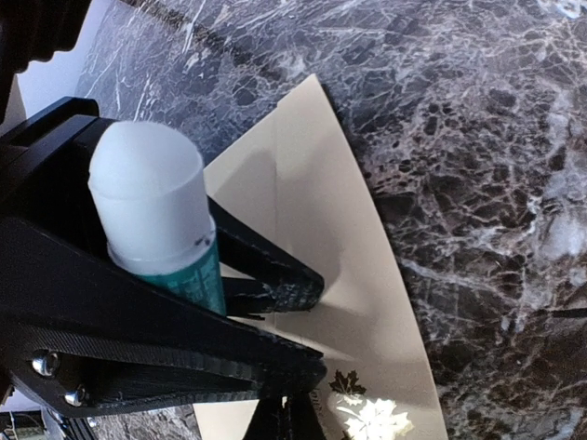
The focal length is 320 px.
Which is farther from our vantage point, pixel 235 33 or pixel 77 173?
pixel 235 33

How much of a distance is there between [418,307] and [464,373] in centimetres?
2.2

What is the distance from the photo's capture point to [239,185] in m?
0.13

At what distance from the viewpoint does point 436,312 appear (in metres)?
0.07

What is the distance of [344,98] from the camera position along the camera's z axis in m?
0.10

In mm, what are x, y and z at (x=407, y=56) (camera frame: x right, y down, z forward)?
(37, -52, 89)

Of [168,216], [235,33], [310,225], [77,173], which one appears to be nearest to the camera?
[168,216]

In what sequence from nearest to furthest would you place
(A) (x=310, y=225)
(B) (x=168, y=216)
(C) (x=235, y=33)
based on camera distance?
(B) (x=168, y=216)
(A) (x=310, y=225)
(C) (x=235, y=33)

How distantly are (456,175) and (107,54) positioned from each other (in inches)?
18.38

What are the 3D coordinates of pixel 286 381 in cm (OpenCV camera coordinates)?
(-0.1, 3.8, 6.8)

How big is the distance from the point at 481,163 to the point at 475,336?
0.04 metres

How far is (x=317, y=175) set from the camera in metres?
0.10

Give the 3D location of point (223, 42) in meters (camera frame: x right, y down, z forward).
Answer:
(-0.038, -0.099, 0.156)

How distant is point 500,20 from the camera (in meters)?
0.07

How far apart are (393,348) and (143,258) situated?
67mm

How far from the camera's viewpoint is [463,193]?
0.246 ft

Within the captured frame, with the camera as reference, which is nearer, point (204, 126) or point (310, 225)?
point (310, 225)

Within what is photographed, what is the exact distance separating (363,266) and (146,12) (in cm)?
35.5

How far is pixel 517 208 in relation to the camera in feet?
0.21

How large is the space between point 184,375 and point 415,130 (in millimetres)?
92

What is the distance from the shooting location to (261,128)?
0.12 metres

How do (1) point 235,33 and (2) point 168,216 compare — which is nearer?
(2) point 168,216

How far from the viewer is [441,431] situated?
0.07 metres
